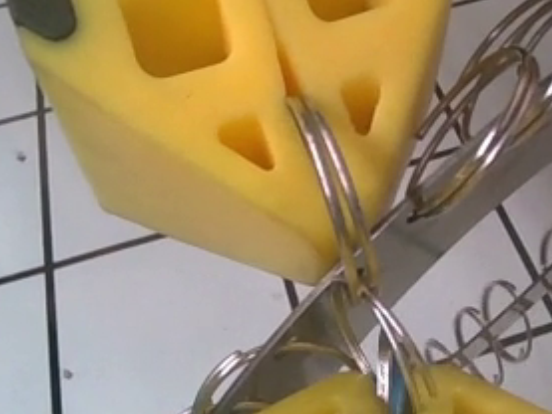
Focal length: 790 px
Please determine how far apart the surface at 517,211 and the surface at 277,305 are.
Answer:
Approx. 114 mm
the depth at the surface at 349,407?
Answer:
Approx. 83 mm
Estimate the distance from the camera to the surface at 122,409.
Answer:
Approx. 325 mm
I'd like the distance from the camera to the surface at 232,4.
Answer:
Approx. 84 mm
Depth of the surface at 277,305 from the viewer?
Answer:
Approx. 339 mm
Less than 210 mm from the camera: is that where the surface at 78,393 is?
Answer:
No
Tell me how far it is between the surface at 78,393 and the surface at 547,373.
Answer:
Approx. 184 mm
